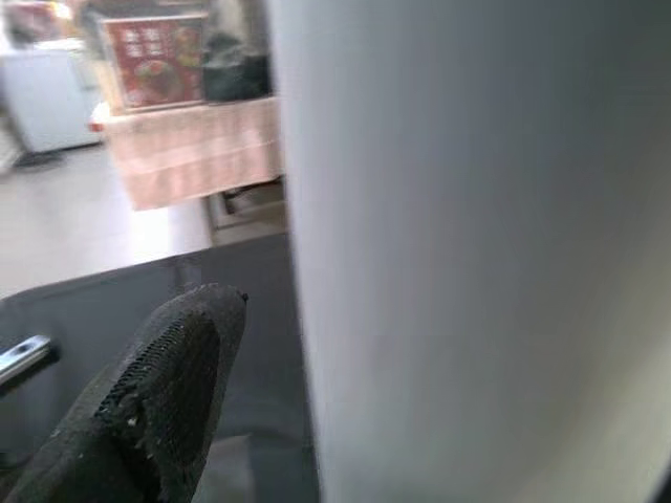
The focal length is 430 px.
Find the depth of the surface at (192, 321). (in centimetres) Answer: From the viewpoint of this photo, the surface at (192, 321) is 7.5 centimeters away.
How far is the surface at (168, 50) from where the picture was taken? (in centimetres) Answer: The estimated depth of the surface at (168, 50) from the camera is 73.9 centimeters.
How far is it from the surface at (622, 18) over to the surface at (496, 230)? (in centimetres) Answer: In the real scene, the surface at (622, 18) and the surface at (496, 230) are separated by 2.3 centimeters, point to point.
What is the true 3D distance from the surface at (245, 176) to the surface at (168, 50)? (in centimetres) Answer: distance from the surface at (245, 176) to the surface at (168, 50) is roughly 27.5 centimeters
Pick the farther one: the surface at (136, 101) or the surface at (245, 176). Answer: As for the surface at (136, 101) and the surface at (245, 176), the farther away is the surface at (245, 176).
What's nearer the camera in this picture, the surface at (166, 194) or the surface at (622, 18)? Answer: In the depth comparison of the surface at (166, 194) and the surface at (622, 18), the closer one is the surface at (622, 18).
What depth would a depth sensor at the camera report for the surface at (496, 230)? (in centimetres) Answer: Measured from the camera, the surface at (496, 230) is 5.0 centimeters away.
